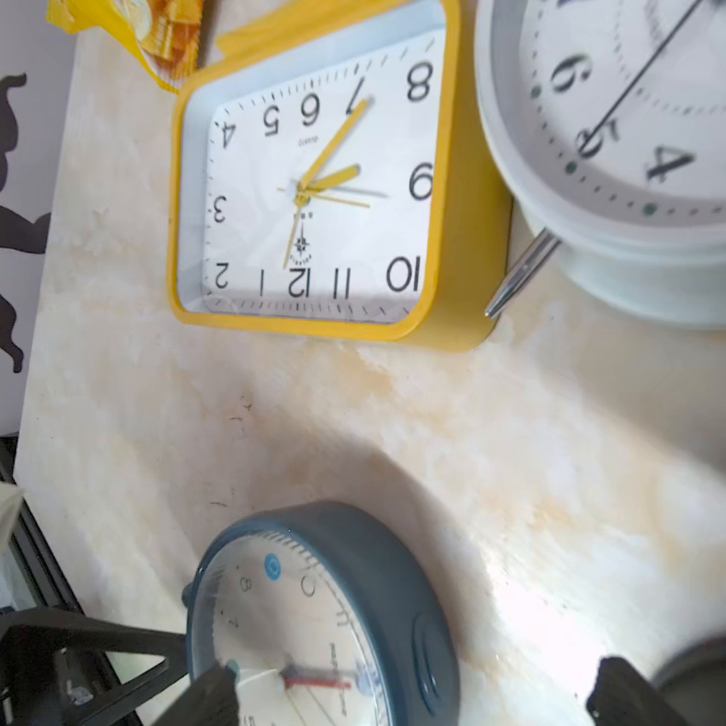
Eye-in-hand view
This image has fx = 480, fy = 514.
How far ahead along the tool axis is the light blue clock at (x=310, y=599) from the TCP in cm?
6.8
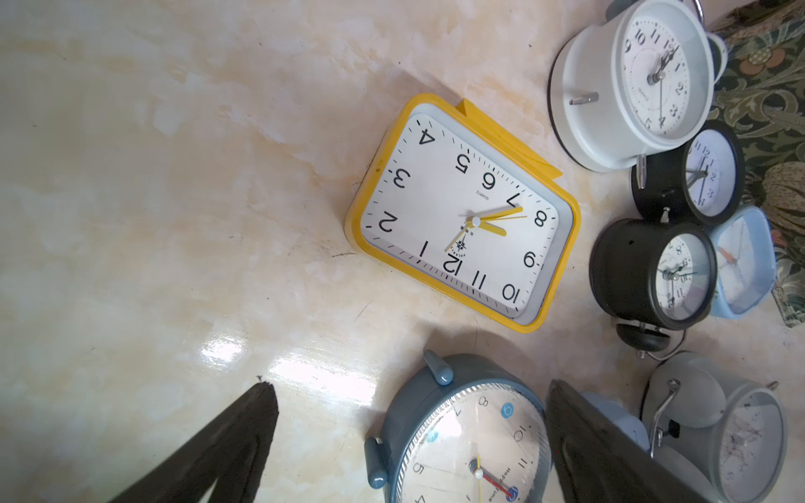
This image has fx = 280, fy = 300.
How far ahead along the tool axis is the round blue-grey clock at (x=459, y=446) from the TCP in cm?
4.5
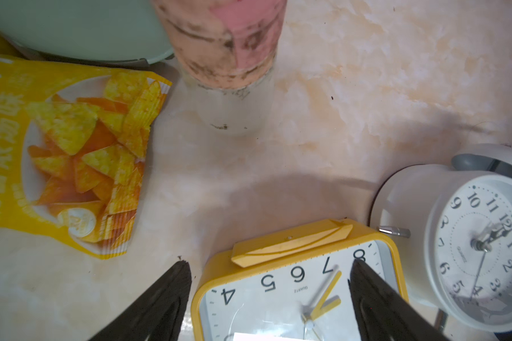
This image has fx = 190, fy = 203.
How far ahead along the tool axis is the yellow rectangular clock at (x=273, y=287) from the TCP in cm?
2.4
